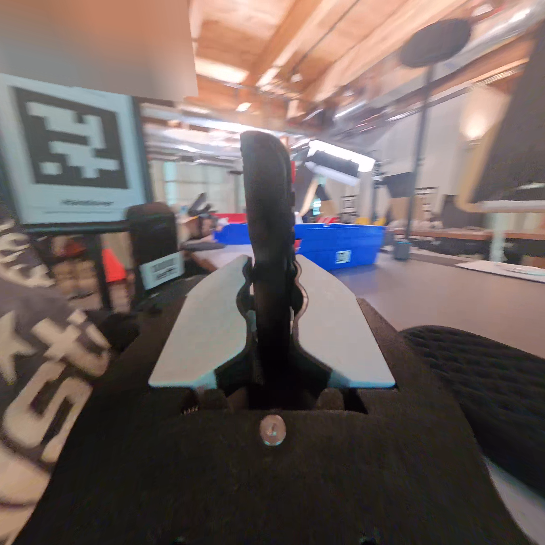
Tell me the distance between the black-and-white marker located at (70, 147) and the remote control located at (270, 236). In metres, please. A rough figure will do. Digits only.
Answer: 0.54
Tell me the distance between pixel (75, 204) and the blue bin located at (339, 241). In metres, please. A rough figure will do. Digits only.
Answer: 0.55
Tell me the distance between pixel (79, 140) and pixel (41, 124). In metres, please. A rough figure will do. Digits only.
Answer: 0.05
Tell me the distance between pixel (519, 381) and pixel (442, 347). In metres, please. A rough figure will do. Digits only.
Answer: 0.05
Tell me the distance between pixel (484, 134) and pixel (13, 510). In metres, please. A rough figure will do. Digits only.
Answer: 0.97
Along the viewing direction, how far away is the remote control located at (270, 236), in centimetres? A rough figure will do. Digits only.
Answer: 10
